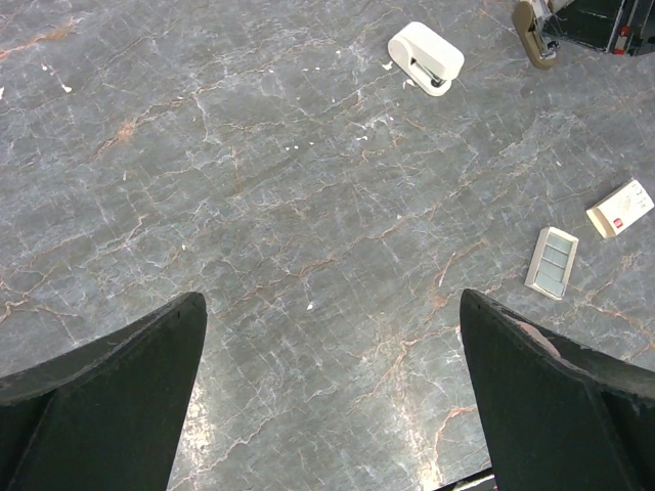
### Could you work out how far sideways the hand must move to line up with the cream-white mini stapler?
Around 7.8 centimeters right.

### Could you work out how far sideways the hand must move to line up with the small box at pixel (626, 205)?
Around 26.5 centimeters right.

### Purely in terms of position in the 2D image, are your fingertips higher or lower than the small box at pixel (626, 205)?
The fingertips are lower in the 2D image.

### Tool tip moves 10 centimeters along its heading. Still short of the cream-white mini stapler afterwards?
yes

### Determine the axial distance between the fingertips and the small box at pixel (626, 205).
19.8 centimeters along the approach axis.

